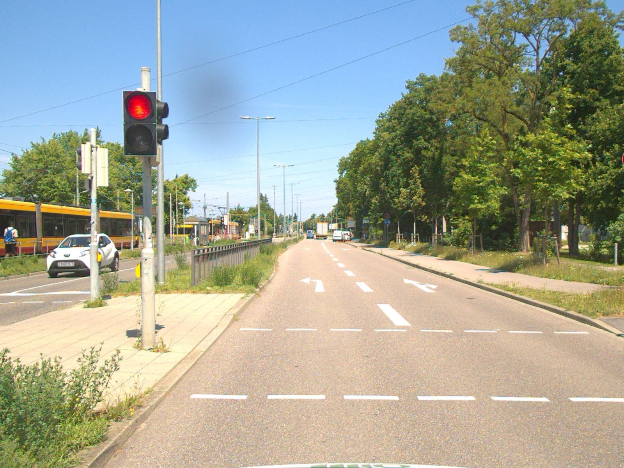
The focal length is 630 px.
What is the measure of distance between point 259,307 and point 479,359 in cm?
598

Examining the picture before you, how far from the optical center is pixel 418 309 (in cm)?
1230

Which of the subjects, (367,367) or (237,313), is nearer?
(367,367)

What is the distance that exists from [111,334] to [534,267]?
16138 millimetres

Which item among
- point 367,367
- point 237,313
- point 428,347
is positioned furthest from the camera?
point 237,313

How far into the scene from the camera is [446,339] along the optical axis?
900 centimetres

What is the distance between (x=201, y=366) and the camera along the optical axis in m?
7.13

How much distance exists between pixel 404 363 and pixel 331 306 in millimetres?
5530

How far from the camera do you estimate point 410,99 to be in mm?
62559

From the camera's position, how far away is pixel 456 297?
14705 mm

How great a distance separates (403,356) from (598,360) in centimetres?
237

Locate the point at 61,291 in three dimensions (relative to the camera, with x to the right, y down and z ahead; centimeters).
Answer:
(-671, 148, 1707)

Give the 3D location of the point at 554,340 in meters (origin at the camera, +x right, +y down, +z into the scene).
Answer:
(3.46, 1.45, 8.91)

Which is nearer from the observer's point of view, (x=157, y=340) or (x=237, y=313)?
(x=157, y=340)

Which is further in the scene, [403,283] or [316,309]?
[403,283]

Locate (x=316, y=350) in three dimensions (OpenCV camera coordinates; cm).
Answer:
(5, 143, 813)

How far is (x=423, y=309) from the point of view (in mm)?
12438

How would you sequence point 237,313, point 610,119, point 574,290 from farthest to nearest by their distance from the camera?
point 610,119
point 574,290
point 237,313

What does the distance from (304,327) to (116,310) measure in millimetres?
3859

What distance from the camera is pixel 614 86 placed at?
35801 mm

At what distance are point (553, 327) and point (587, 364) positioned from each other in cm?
293

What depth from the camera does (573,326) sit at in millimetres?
10354

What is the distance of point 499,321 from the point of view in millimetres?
10756
